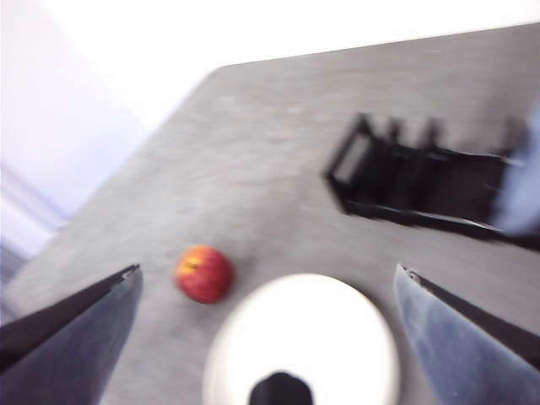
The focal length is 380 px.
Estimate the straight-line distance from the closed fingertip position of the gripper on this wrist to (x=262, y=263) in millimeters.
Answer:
396

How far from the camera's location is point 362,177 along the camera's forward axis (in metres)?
0.49

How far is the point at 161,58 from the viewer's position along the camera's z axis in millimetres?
1110

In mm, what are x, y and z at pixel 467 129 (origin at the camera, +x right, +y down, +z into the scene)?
(256, -96, 515)

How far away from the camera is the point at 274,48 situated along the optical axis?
0.93m

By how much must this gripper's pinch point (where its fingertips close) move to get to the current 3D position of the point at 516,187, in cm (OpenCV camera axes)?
(20.3, -3.7, 19.0)

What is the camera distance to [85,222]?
835 mm

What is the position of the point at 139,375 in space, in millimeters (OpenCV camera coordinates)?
(-176, 225, 491)

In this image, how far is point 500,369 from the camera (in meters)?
0.08

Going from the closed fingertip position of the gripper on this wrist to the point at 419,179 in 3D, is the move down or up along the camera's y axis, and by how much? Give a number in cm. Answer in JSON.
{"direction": "up", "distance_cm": 5.2}

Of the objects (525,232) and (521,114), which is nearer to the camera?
(525,232)

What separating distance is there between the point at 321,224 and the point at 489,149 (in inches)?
9.02

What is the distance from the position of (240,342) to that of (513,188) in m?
0.32

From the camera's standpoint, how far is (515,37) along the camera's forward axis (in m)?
0.59

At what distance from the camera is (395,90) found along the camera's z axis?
2.102 feet

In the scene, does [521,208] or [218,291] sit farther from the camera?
[218,291]

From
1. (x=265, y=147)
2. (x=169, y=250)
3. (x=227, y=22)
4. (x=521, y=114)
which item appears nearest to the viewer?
(x=521, y=114)

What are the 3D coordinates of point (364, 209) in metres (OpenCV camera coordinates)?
(0.112, 0.011, 0.483)

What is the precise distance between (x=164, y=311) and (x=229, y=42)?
2.416ft

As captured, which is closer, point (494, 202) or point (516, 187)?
point (516, 187)

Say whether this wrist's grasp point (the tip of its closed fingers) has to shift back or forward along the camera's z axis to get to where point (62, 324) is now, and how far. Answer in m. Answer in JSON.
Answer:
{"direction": "back", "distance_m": 0.048}

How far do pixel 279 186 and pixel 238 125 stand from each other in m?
0.25

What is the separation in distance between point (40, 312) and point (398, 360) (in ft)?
1.15

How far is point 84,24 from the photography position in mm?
1000

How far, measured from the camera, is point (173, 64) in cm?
113.1

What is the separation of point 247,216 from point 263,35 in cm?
52.8

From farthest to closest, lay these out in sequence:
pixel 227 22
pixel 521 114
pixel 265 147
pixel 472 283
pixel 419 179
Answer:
pixel 227 22 → pixel 265 147 → pixel 521 114 → pixel 419 179 → pixel 472 283
